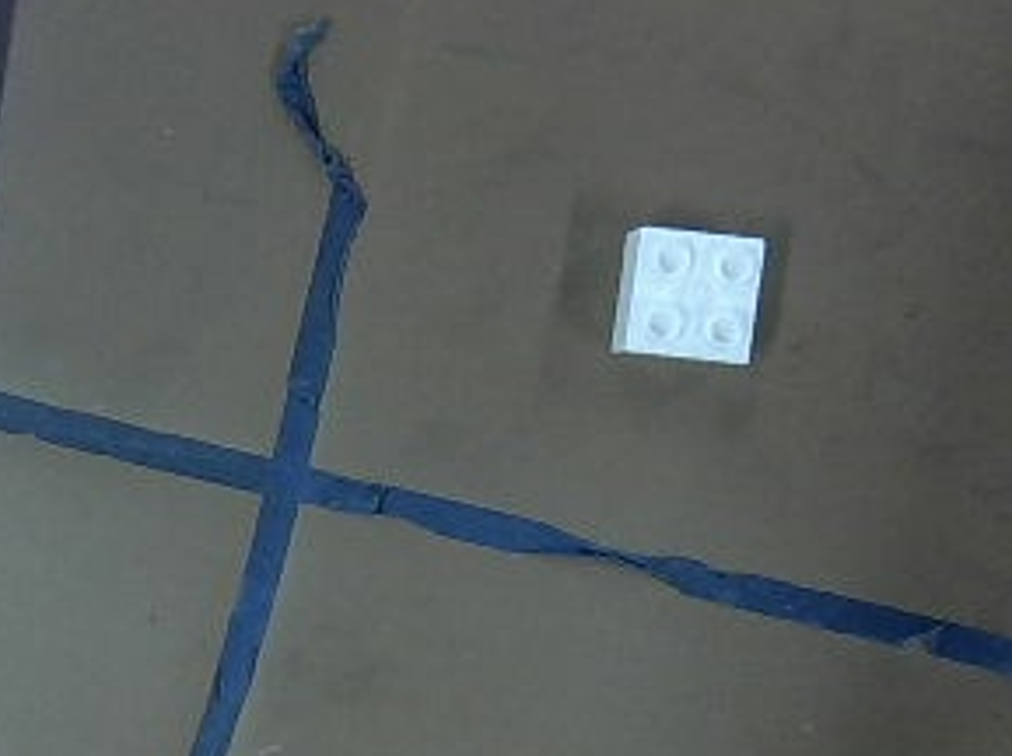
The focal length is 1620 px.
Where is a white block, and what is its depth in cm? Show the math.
Pixel: (691, 285)
Opposite edges: (622, 287), (758, 302)
Size in pixels = sqrt((758 - 622)^2 + (302 - 287)^2) = 137 px
Physical size ≈ 3.4 cm
Depth = focal length * physical size / size in pixels = 1620 * 3.4 / 137 = 40.2 cm
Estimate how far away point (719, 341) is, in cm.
40.7
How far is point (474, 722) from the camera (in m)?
0.440
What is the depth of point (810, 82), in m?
0.419
